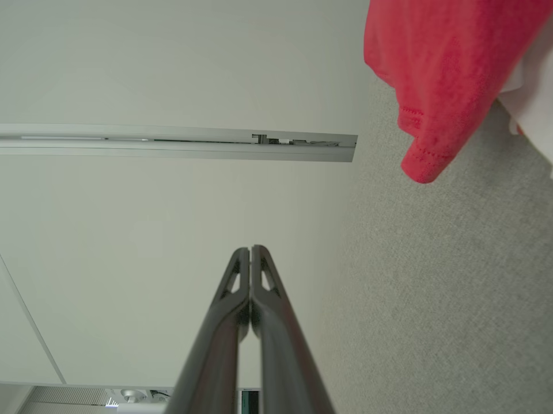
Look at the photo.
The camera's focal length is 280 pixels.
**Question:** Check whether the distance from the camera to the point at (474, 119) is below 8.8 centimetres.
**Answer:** nope

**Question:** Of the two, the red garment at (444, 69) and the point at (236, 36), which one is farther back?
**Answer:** point at (236, 36)

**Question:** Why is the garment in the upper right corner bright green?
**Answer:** The garment in the upper right corner is actually red, not green.

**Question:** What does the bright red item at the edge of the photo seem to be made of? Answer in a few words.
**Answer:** Soft fabric

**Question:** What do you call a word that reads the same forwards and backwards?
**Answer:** A word that reads the same in both directions is called a palindrome.

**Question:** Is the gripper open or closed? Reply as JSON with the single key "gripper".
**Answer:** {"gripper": "closed"}

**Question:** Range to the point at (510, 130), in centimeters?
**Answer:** 15.6

